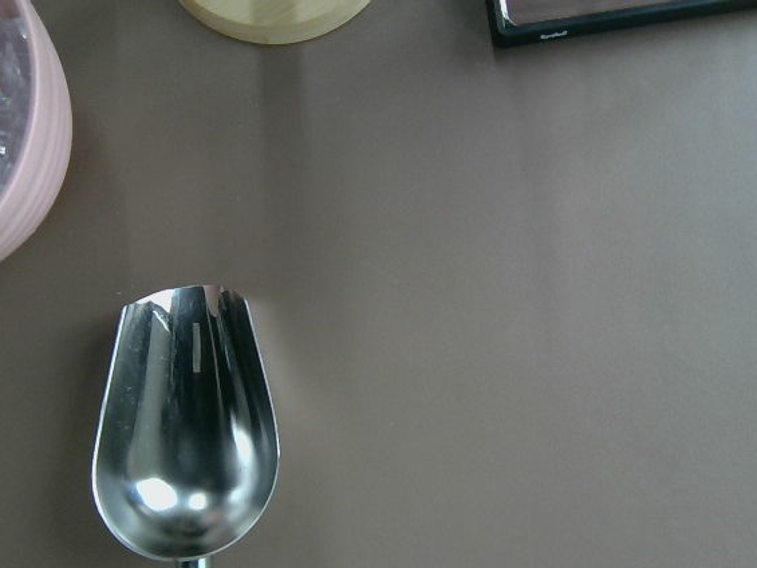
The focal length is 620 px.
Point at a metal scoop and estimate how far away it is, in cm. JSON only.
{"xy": [186, 456], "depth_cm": 33.5}
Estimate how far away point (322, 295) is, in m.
0.365
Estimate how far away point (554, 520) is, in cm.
36.1
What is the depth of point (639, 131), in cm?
36.8
